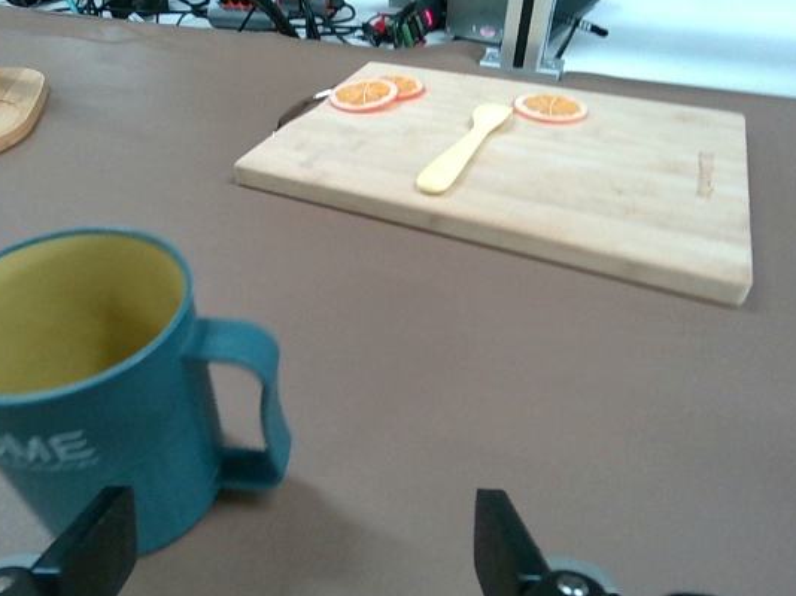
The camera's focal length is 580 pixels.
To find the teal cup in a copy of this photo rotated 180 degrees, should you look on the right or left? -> right
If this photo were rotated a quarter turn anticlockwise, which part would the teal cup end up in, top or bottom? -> bottom
